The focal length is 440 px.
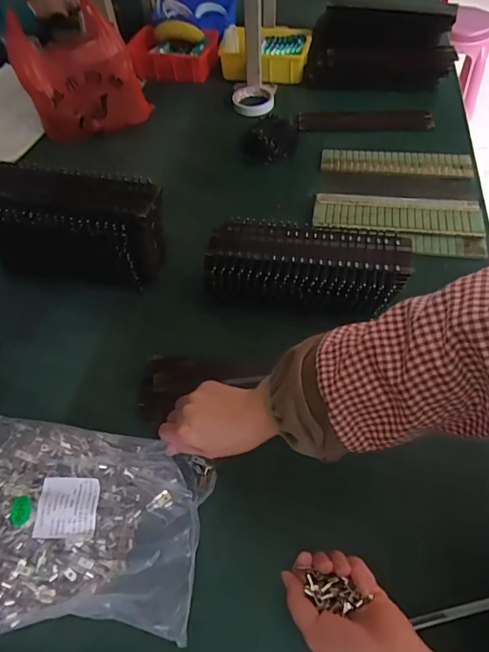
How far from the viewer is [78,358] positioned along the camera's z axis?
24.17 inches

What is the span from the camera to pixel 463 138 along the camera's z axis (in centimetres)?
86.8

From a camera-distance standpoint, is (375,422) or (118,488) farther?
(118,488)

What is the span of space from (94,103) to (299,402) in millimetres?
734

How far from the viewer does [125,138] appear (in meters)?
0.847

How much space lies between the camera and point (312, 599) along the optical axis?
0.379 m

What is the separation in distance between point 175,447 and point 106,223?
11.35 inches

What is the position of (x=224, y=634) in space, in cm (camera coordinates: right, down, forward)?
(-2.1, 31.3, 44.5)

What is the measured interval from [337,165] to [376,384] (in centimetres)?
56.5

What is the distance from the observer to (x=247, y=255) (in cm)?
57.8

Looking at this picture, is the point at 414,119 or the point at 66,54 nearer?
the point at 66,54

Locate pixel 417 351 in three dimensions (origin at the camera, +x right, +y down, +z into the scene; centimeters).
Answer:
(12.6, 1.9, 32.1)

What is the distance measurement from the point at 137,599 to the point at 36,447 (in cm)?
20.4

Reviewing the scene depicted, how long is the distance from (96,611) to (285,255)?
0.444 metres

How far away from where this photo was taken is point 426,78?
93.6 centimetres

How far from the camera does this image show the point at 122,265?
0.610 m

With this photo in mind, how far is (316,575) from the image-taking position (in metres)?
0.387

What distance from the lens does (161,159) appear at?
2.808 feet

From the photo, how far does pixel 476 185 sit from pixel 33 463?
790mm

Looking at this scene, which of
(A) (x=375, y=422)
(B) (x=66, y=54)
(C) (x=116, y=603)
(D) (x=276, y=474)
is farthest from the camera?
(B) (x=66, y=54)

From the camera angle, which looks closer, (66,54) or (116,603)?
(116,603)

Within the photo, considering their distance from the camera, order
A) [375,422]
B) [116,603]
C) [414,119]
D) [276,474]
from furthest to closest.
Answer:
[414,119] > [276,474] > [116,603] > [375,422]

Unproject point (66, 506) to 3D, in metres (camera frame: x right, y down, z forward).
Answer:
(-0.184, 0.187, 0.453)
